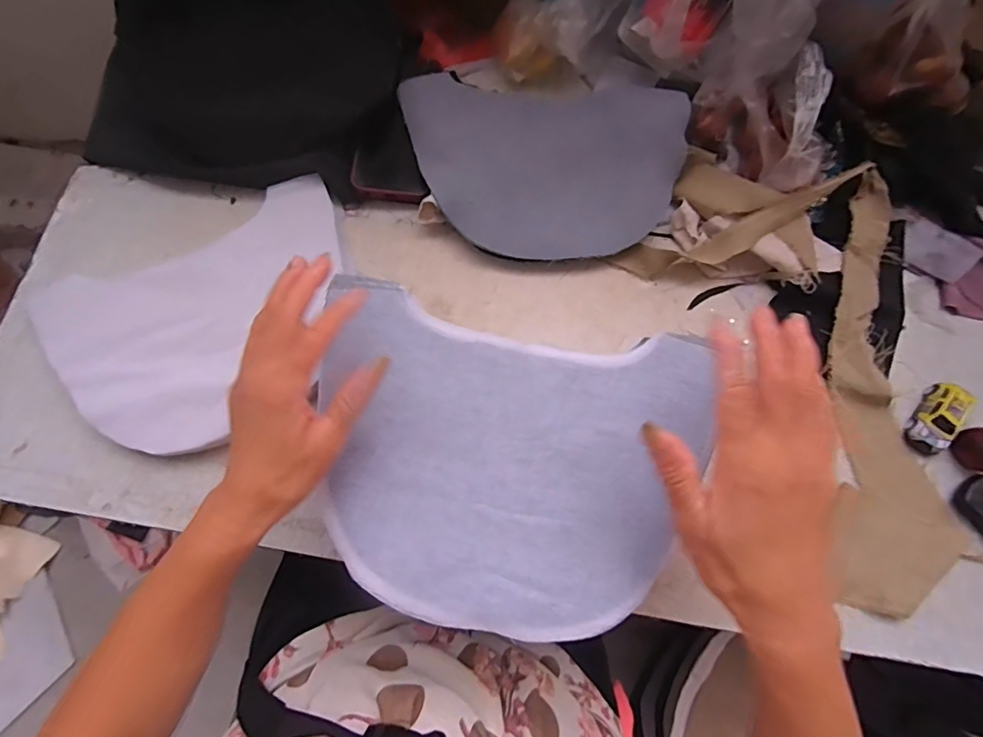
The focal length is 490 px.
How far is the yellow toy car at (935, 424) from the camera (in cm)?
41.4
